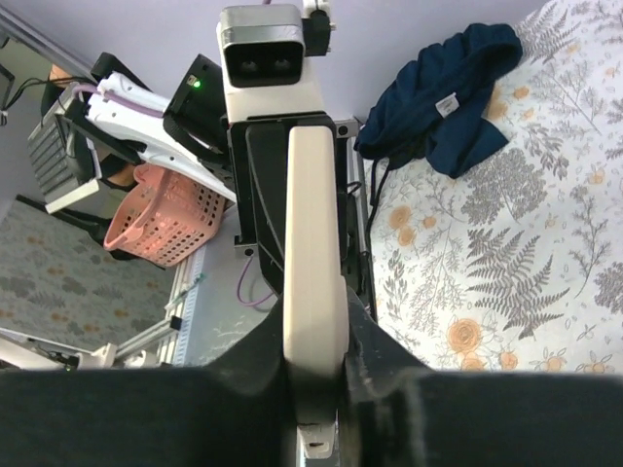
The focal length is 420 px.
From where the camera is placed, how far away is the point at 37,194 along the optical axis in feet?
7.275

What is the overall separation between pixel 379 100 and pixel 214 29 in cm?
30.1

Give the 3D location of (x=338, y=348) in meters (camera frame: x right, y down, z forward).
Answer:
(0.005, 0.023, 0.083)

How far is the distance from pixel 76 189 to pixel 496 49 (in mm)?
807

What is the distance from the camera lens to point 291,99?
255 mm

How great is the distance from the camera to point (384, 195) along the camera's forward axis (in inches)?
26.60

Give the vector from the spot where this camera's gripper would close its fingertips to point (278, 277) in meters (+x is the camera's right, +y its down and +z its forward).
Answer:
(-0.024, 0.008, 0.119)

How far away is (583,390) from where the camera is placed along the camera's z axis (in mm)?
33

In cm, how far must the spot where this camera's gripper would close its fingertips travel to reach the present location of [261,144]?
11.7

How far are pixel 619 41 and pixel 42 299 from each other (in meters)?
2.279

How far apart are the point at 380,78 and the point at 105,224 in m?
2.063

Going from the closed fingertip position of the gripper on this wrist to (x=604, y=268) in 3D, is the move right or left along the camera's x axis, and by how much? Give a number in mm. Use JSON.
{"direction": "right", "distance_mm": 284}

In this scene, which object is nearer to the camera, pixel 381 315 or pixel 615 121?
pixel 381 315

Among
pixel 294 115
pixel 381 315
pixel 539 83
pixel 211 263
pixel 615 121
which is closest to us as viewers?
pixel 381 315

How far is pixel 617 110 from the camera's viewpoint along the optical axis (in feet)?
1.533

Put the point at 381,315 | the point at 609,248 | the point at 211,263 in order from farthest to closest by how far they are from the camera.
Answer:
the point at 211,263, the point at 609,248, the point at 381,315

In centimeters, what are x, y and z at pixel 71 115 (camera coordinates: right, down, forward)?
(-27.2, -13.4, 48.4)

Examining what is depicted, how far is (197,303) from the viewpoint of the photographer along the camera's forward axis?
938 millimetres

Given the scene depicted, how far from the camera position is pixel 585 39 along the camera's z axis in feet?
1.788

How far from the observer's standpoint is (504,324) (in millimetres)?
444

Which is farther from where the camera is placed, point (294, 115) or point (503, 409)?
point (294, 115)

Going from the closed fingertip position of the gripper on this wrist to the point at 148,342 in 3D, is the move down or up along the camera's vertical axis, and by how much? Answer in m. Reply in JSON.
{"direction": "down", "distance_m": 0.233}

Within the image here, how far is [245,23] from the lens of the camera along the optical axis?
0.213m

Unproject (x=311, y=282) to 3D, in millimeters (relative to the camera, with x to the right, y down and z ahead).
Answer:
(0, 10, 88)

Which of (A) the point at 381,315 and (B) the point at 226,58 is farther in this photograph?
(B) the point at 226,58

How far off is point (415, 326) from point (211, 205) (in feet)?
2.157

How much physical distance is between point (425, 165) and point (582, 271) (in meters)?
0.285
